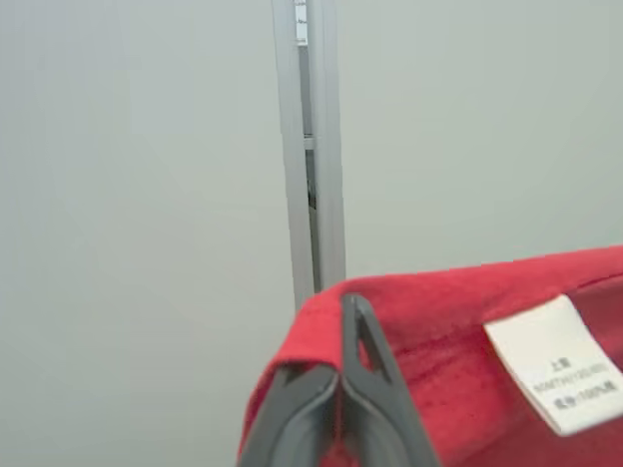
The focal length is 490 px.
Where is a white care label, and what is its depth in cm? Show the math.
Pixel: (576, 387)
Endpoints: (521, 313), (603, 422)
Span in pixels = √((603 - 521)² + (422 - 313)²) = 136 px
Real span ≈ 3.2 cm
Depth = focal length × real span / span in pixels = 490 × 3.2 / 136 = 11.5 cm
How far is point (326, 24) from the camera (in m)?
0.62
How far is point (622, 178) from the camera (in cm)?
85.5
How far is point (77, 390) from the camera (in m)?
0.60
